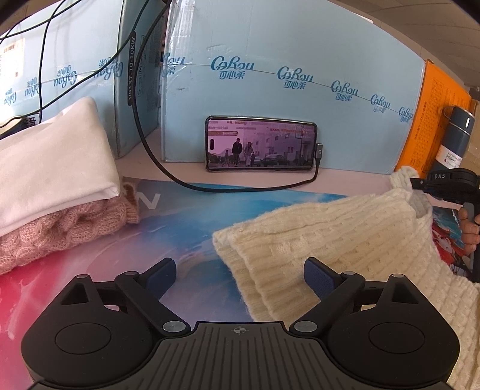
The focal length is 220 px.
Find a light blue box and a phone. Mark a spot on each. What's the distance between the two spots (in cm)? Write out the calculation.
Light blue box: pixel (288, 75), depth: about 26.3 cm
Phone: pixel (260, 145), depth: about 29.8 cm
Gap across the image: about 10.2 cm
Depth gap = 29.8 - 26.3 = 3.5 cm
Total distance = sqrt(gap across the image^2 + depth gap^2) = sqrt(10.2^2 + 3.5^2) = 10.8 cm
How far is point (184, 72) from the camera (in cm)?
23.6
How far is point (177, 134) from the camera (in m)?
0.282
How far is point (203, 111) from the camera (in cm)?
27.1
